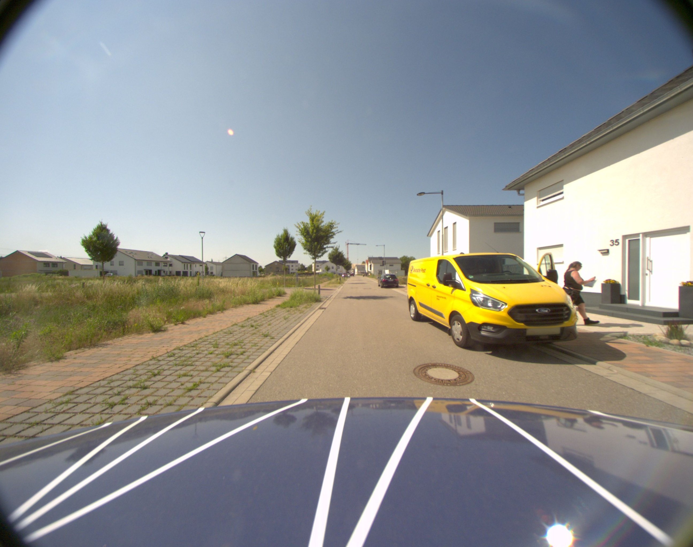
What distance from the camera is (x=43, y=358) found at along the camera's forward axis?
4432 mm

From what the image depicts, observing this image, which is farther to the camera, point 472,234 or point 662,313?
point 472,234

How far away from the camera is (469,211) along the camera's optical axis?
18.9 m

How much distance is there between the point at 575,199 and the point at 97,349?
50.8ft

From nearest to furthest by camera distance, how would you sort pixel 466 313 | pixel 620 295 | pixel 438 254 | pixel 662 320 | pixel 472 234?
1. pixel 466 313
2. pixel 662 320
3. pixel 620 295
4. pixel 472 234
5. pixel 438 254

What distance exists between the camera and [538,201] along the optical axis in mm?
11327

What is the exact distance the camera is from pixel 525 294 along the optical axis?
438cm

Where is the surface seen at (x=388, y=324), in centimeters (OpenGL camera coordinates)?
(134, -159, -794)

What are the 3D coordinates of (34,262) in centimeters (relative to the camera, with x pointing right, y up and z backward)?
(-10089, 457, -7834)

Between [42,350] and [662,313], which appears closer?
[42,350]

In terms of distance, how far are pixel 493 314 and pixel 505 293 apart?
1.50 feet

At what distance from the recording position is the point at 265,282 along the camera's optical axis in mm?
26422

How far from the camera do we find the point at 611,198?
806cm

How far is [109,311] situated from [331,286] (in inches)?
750

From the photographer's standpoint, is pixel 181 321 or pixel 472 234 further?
pixel 472 234

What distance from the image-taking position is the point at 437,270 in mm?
5945

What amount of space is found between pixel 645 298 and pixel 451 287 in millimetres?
7136

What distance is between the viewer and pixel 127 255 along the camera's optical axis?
7424 centimetres

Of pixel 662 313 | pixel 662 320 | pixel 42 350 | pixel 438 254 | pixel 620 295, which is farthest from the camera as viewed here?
pixel 438 254

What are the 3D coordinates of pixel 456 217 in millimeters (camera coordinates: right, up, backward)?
(8941, 4839, -20029)

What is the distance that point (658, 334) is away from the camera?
5.69 meters

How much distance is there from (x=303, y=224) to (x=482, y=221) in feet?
41.9

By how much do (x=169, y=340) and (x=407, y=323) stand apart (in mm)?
6672
